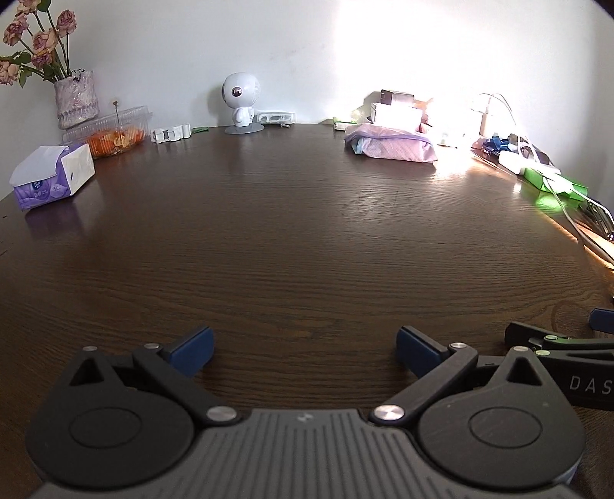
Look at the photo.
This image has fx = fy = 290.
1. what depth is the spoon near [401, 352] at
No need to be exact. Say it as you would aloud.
Can't see any spoon.
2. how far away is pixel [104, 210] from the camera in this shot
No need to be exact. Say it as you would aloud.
Twenty-nine centimetres.
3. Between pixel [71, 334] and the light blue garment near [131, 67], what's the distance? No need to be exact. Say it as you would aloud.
Not in view.
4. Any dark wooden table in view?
Yes.
